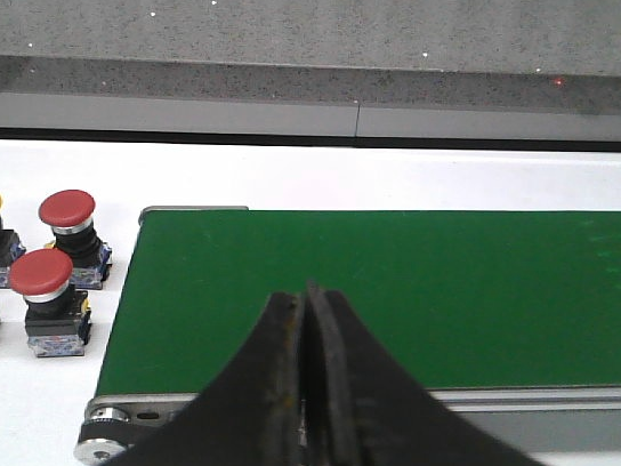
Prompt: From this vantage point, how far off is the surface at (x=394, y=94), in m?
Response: 0.555 m

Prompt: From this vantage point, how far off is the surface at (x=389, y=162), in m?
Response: 0.584 m

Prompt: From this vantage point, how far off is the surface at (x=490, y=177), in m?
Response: 0.570 m

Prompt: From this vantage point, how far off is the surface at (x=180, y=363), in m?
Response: 0.319 m

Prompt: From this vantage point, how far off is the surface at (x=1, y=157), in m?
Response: 0.563 m

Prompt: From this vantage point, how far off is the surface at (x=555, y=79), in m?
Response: 0.546 m

